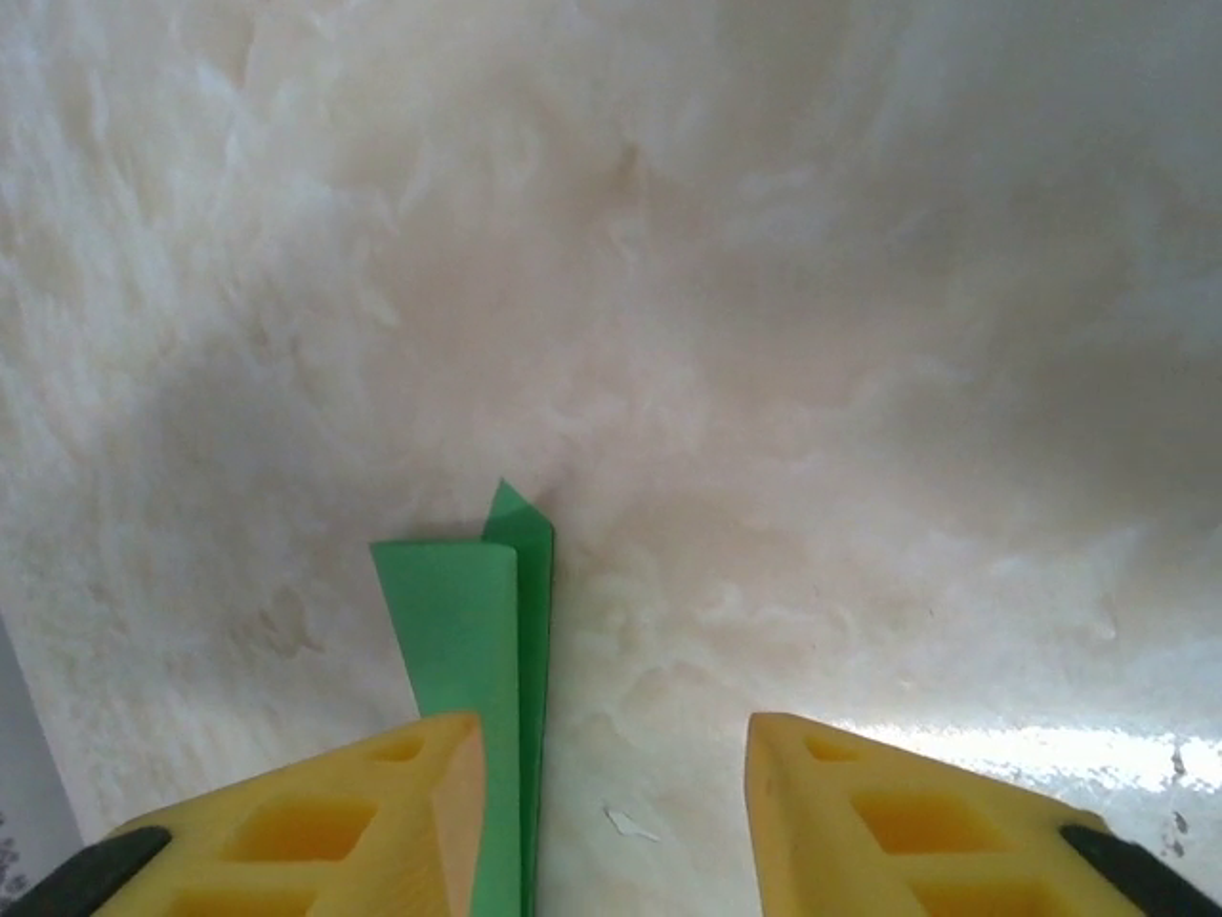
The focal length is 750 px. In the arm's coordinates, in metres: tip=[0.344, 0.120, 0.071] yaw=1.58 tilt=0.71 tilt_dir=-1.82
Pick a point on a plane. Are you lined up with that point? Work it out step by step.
Plane: pixel (480, 633)
Spot straight below the gripper: (826, 585)
Gap right in the picture ≈ -0.090 m
Gap up in the picture ≈ -0.038 m
Picture right, in the arm's axes = (cos(yaw), sin(yaw)) = (cos(1.58), sin(1.58)) = (-0.009, 1.000)
Picture up, in the arm's axes = (-sin(yaw), cos(yaw)) = (-1.000, -0.009)
Move = gap right * picture right + gap up * picture up = -0.090 * (-0.009, 1.000) + (-0.038) * (-1.000, -0.009) = (0.039, -0.090) m
Goal = tip + move = (0.344, 0.120) + (0.039, -0.090) = (0.383, 0.030) m
Distance to move = sqrt(0.039^2 + (-0.090)^2) = 0.098 m
Lined up (within 0.02 m)? 0.098 >= 0.02, so no
